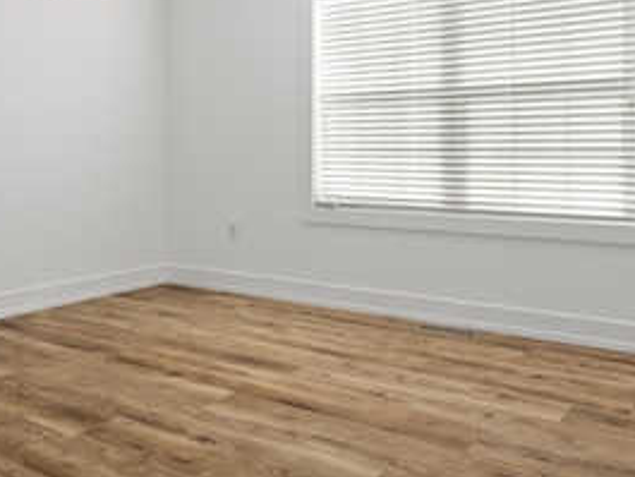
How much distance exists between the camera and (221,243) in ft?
16.7

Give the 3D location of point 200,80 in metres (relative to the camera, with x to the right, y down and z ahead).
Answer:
(-0.87, -1.17, 5.04)

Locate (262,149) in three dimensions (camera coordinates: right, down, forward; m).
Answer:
(-0.39, -0.62, 4.83)

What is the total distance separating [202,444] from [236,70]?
3.03 meters

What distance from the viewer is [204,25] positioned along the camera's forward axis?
16.3 ft

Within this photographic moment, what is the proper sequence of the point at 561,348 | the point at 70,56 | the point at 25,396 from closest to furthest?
the point at 25,396 < the point at 561,348 < the point at 70,56

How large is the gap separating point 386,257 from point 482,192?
2.34 ft

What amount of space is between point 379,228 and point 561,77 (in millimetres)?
1378

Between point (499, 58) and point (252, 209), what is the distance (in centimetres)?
194

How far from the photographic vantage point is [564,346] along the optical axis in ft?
12.5

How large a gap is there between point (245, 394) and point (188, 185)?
2.50 meters

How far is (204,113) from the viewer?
5052 mm

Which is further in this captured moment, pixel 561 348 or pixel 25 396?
pixel 561 348

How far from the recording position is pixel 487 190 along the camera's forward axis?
410 cm

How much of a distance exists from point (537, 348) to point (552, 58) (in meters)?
1.52

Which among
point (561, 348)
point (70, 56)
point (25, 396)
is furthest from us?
point (70, 56)

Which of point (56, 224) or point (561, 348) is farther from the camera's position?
point (56, 224)

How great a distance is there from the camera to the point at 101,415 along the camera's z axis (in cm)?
273

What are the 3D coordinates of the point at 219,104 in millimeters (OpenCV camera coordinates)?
(-716, -977, 4977)

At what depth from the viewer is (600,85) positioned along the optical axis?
369 cm

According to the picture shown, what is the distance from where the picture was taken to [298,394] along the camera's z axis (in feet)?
9.89

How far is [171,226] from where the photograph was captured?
210 inches
